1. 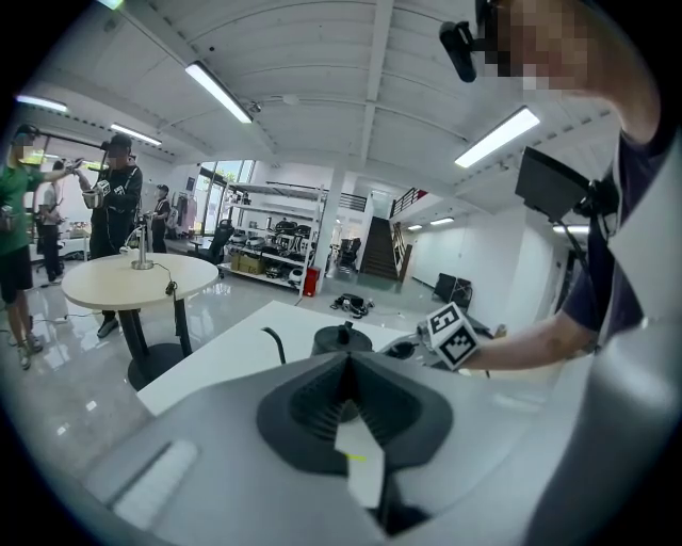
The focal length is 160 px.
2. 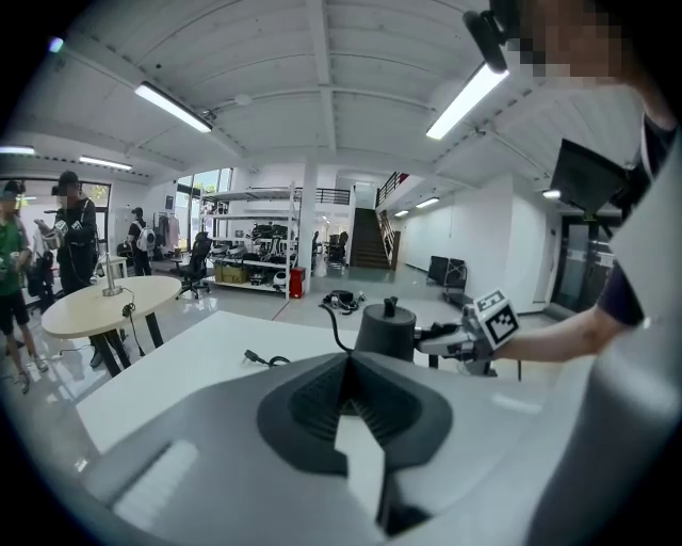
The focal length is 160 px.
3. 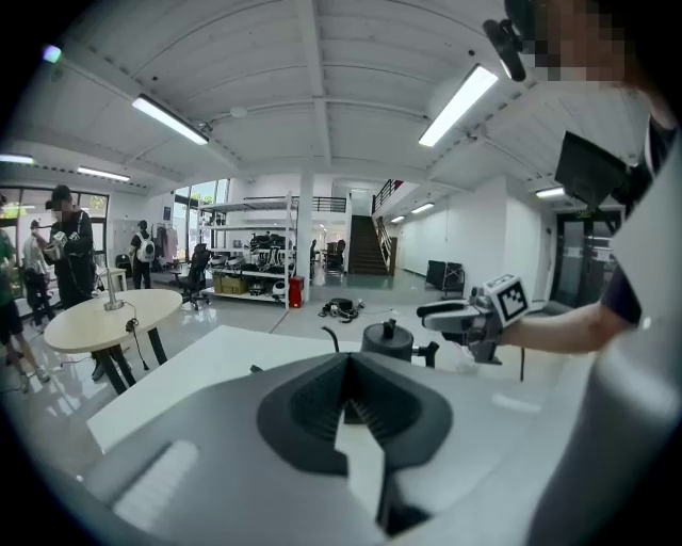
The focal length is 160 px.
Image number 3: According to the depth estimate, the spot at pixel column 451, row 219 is 12.4 ft from the camera.
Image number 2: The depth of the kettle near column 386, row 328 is 0.8 ft.
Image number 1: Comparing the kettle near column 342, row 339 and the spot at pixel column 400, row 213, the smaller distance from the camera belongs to the kettle near column 342, row 339.
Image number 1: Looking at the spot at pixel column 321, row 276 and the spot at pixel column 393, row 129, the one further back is the spot at pixel column 321, row 276.
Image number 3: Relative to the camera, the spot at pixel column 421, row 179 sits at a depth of 9.4 ft.
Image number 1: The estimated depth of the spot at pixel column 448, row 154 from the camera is 6.3 ft.
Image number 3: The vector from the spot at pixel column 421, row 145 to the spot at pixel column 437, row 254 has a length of 10.4 ft.
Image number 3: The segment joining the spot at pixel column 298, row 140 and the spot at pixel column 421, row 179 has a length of 8.1 ft.
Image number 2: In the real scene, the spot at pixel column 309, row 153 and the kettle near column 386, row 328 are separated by 11.3 ft, point to point.
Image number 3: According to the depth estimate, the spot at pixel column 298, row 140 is 7.0 ft from the camera.
